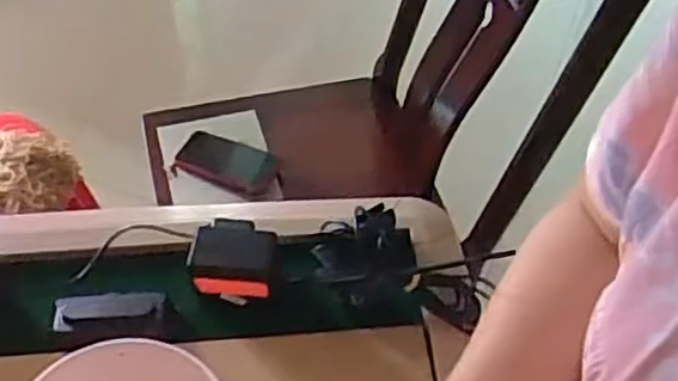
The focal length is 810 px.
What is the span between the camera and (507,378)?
0.422m

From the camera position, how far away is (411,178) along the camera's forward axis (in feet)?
4.024

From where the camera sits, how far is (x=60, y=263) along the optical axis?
0.764m

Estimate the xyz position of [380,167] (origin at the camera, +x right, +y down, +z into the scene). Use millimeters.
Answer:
(63, -35, 1246)

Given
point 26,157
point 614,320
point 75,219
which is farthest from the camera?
point 26,157

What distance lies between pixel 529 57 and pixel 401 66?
33.0 cm

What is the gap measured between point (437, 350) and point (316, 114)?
656 millimetres

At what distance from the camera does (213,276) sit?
2.357 ft

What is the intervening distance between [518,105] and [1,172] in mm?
666

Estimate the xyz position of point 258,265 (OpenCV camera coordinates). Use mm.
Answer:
(-72, 67, 720)

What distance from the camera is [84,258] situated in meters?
0.769

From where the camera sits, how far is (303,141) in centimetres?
128.3

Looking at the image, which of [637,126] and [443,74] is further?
[443,74]

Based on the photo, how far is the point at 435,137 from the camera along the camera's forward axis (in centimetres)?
118.7

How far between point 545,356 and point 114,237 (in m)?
0.476

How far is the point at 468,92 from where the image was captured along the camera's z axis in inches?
43.01

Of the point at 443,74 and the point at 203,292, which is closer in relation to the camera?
the point at 203,292

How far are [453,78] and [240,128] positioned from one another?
0.355 meters

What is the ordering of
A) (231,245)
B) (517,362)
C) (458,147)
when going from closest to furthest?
(517,362) < (231,245) < (458,147)

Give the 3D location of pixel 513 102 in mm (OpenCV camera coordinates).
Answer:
(228, -116, 1082)

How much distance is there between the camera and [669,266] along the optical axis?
1.112 feet

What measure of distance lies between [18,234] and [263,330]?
0.891 feet

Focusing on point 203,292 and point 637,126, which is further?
point 203,292
